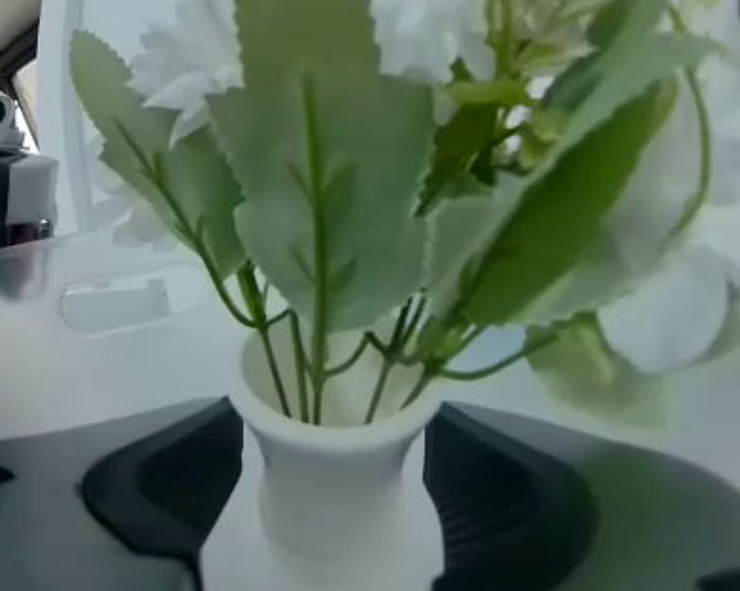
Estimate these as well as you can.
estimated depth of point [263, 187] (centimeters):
5.0
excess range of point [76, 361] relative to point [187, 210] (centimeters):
25.6
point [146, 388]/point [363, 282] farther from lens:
point [146, 388]
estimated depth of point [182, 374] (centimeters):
32.8
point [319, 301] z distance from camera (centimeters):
6.6
